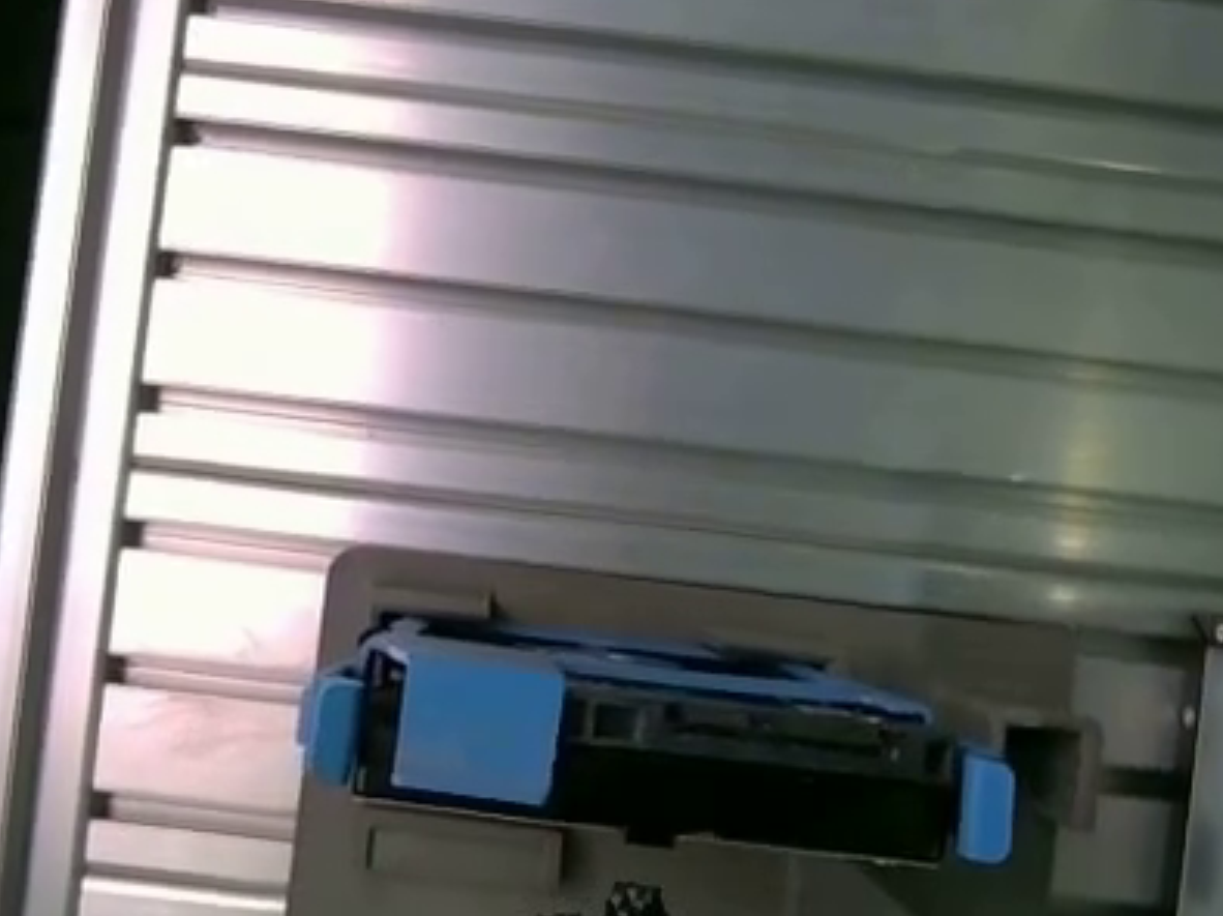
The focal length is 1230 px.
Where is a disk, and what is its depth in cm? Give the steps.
Position in the image: (653, 737)
Opposite edges: (307, 702), (1010, 781)
Span in the image = sqrt((1010 - 307)^2 + (781 - 702)^2) = 707 px
Physical span ≈ 11.3 cm
Distance from the camera = focal length * physical span / span in the image = 1230 * 11.3 / 707 = 19.7 cm
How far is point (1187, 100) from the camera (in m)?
0.365
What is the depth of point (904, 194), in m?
0.363
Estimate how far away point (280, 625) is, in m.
0.357
